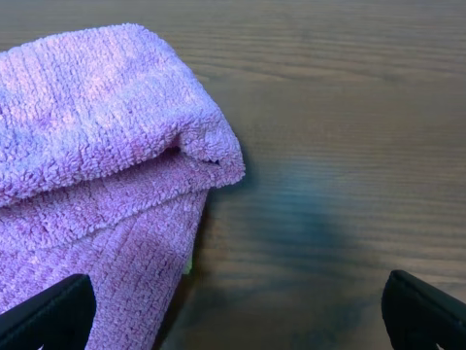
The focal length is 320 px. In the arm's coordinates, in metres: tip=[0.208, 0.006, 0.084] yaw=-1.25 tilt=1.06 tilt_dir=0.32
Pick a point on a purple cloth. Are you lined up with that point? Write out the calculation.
Purple cloth: pixel (80, 144)
Going straight down, the gripper lands at: (231, 333)
Gap right in the image ≈ -0.073 m
Gap up in the image ≈ 0.070 m
Image right, in the arm's axes = (cos(yaw), sin(yaw)) = (cos(-1.25), sin(-1.25)) = (0.315, -0.949)
Image up, in the arm's axes = (-sin(yaw), cos(yaw)) = (0.949, 0.315)
Move = gap right × image right + gap up × image up = -0.073 × (0.315, -0.949) + 0.070 × (0.949, 0.315) = (0.043, 0.091) m
Target = tip + move = (0.208, 0.006) + (0.043, 0.091) = (0.251, 0.097) m
Distance to move = √(0.043² + 0.091²) = 0.101 m
Lined up (within 0.02 m)? 0.101 ≥ 0.02, so no
